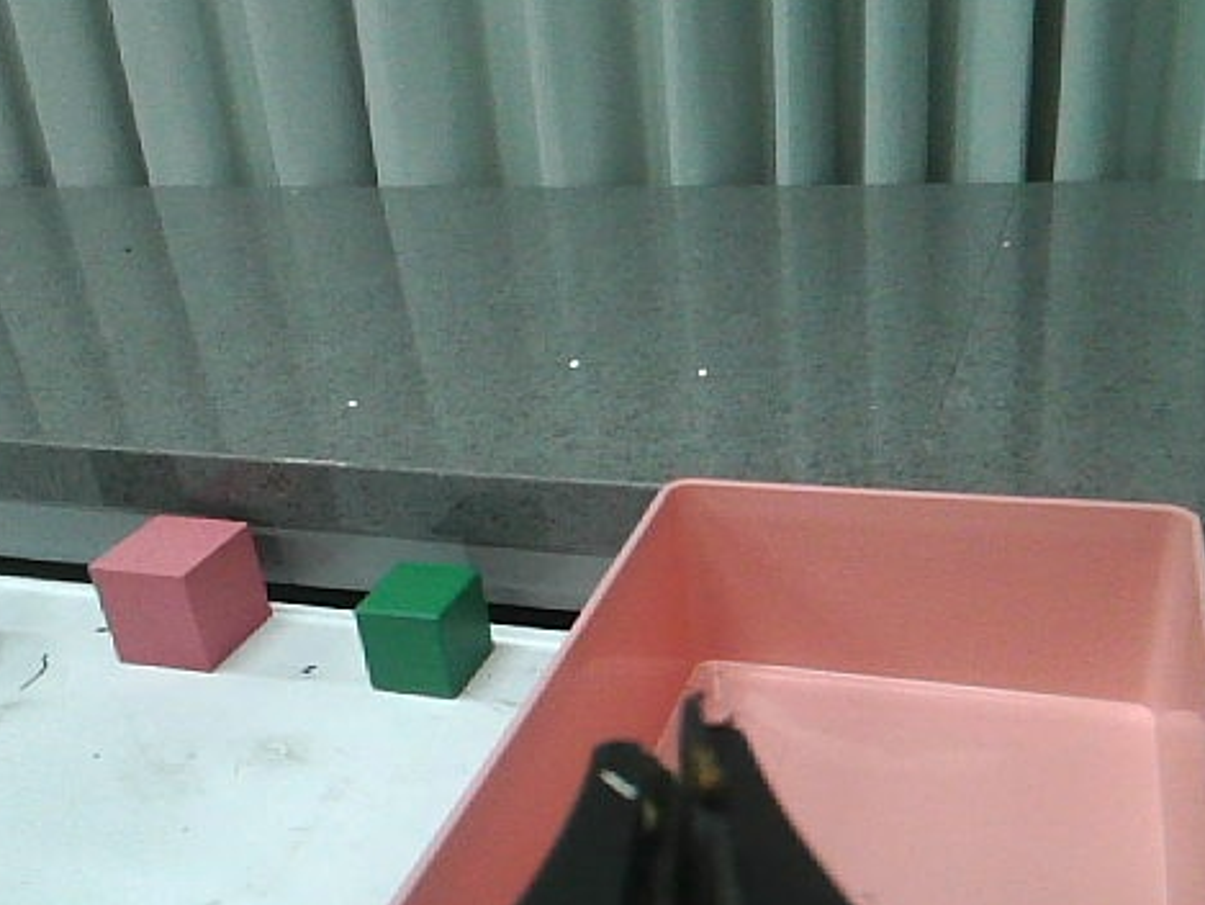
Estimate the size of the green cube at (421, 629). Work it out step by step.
Actual size ≈ 6.6 cm
Edge pixels: (360, 629), (489, 629)
Size in the image = 489 - 360 = 129 px
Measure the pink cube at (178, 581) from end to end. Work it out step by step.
Actual size ≈ 9.2 cm
Edge pixels: (160, 518), (203, 669)
Size in the image = √((203 - 160)² + (669 - 518)²) = 157 px
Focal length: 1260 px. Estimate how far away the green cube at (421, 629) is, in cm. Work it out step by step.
Depth = focal length · actual size / size in the image = 1260 · 6.6 / 129 = 64.5 cm
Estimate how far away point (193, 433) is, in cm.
74.4
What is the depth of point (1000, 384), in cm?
71.1
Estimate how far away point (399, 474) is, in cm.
67.5
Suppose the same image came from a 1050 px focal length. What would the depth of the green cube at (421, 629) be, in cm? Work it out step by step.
Depth = focal length · actual size / size in the image = 1050 · 6.6 / 129 = 53.7 cm
